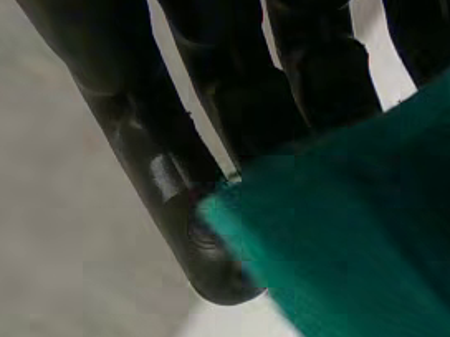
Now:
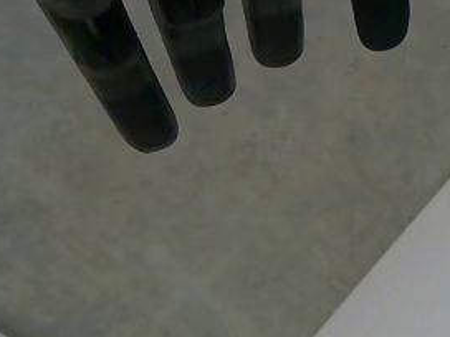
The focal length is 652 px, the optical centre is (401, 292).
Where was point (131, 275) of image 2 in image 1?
out of view
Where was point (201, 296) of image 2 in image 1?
[71, 283]
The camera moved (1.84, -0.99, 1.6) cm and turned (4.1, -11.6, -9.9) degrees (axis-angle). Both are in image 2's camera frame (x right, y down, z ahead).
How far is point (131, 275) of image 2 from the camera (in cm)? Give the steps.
Same point in image 1: out of view, so can't triangulate
Depth ≈ 63.0 cm
